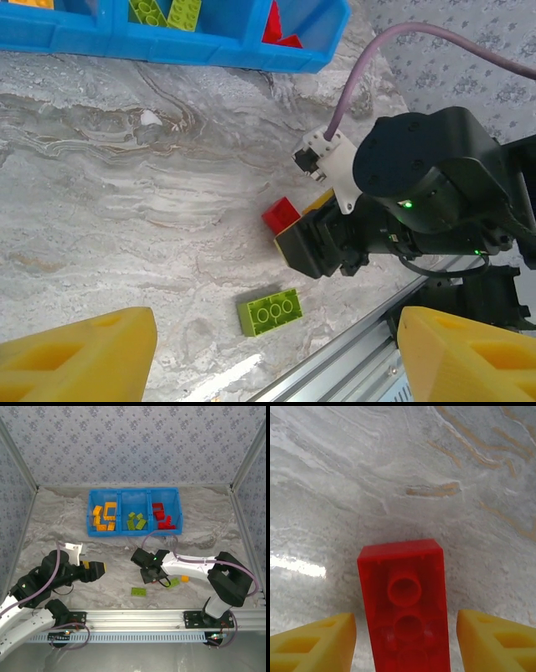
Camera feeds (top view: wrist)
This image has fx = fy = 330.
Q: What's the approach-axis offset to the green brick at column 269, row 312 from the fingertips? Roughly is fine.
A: About 17cm.
